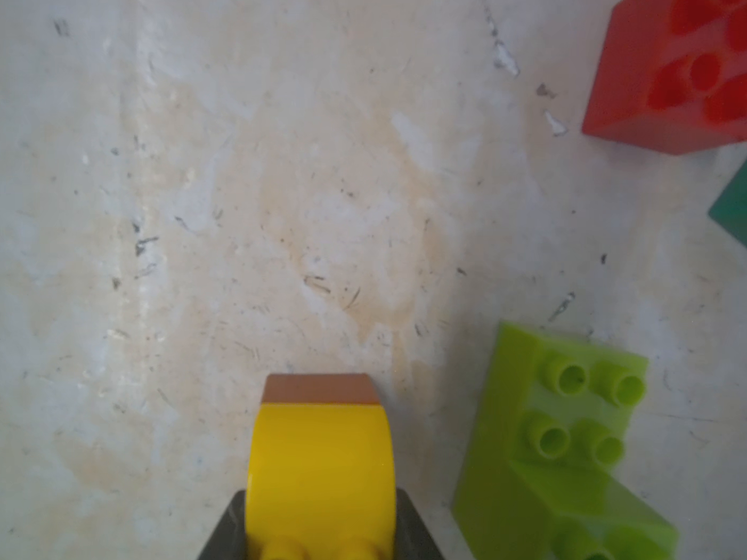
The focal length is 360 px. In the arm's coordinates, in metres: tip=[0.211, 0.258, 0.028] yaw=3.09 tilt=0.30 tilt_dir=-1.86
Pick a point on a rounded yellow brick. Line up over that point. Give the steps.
Rounded yellow brick: pixel (319, 451)
Where the gripper would land: (325, 498)
Error right in the image: about -0.002 m
Error up in the image: about 0.023 m
Image right, in the arm's axes = (cos(yaw), sin(yaw)) = (cos(3.09), sin(3.09)) = (-0.999, 0.052)
Image up, in the arm's axes = (-sin(yaw), cos(yaw)) = (-0.052, -0.999)
Move = error right * image right + error up * image up = -0.002 * (-0.999, 0.052) + 0.023 * (-0.052, -0.999) = (0.001, -0.023) m
Goal = tip + move = (0.211, 0.258) + (0.001, -0.023) = (0.212, 0.235) m
Distance to move = sqrt(0.001^2 + (-0.023)^2) = 0.023 m
Lined up already (within 0.02 m)? 0.023 >= 0.02, so no
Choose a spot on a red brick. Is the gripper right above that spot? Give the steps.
Red brick: pixel (699, 59)
Where the gripper would land: (325, 498)
Error right in the image: about 0.082 m
Error up in the image: about 0.101 m
Image right, in the arm's axes = (cos(yaw), sin(yaw)) = (cos(3.09), sin(3.09)) = (-0.999, 0.052)
Image up, in the arm's axes = (-sin(yaw), cos(yaw)) = (-0.052, -0.999)
Move = error right * image right + error up * image up = 0.082 * (-0.999, 0.052) + 0.101 * (-0.052, -0.999) = (-0.087, -0.097) m
Goal = tip + move = (0.211, 0.258) + (-0.087, -0.097) = (0.124, 0.161) m
Distance to move = sqrt((-0.087)^2 + (-0.097)^2) = 0.130 m
Lined up (within 0.02 m)? 0.130 >= 0.02, so no
